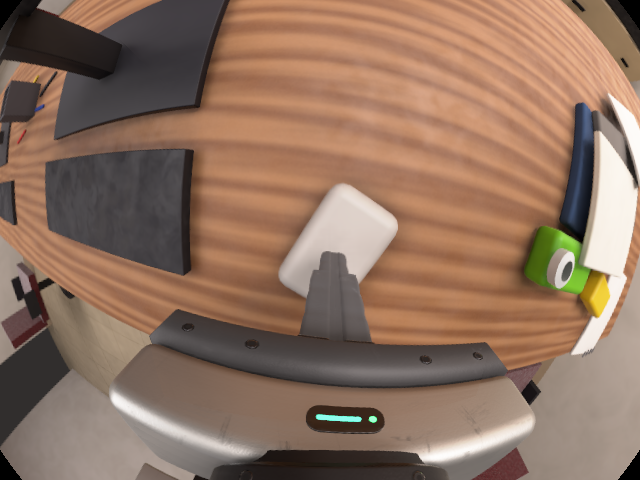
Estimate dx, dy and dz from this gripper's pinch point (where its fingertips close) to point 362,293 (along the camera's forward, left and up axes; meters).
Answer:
(0.088, -0.045, -0.048)

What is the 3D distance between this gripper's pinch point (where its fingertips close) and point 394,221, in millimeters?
88

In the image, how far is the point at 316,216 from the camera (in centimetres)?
24.3

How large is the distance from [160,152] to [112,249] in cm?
19.7

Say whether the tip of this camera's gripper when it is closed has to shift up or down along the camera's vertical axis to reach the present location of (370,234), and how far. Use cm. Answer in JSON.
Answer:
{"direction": "up", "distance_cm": 2.8}

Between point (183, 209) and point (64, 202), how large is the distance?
0.358 metres

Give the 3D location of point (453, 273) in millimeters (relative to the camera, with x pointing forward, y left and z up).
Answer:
(281, -185, -47)

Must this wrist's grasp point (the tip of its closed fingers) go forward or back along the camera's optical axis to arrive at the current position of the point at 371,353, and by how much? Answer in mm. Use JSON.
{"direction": "back", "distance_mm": 138}

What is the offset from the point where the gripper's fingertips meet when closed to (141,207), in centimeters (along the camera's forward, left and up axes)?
(4.8, 26.2, 6.8)

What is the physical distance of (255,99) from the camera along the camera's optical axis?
0.772 feet

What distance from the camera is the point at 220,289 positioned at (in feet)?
0.999

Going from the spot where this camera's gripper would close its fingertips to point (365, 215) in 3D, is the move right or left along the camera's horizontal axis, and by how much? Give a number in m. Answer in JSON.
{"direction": "right", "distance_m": 0.036}

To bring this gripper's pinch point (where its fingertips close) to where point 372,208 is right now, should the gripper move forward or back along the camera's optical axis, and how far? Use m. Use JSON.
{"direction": "forward", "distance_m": 0.028}

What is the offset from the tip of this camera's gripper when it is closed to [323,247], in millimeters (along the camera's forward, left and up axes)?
(38, 7, 14)

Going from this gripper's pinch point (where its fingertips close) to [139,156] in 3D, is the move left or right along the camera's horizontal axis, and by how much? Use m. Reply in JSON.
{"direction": "left", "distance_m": 0.261}

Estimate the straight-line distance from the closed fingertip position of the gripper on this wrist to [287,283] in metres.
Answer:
0.077

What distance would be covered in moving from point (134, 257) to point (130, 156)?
0.153 m

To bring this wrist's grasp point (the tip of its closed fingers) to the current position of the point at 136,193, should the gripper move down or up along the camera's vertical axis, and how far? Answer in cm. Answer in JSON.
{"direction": "up", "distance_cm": 8.8}

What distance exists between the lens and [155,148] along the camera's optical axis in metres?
0.254

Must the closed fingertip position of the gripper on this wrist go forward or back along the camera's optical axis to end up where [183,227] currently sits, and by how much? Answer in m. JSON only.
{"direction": "forward", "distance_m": 0.058}
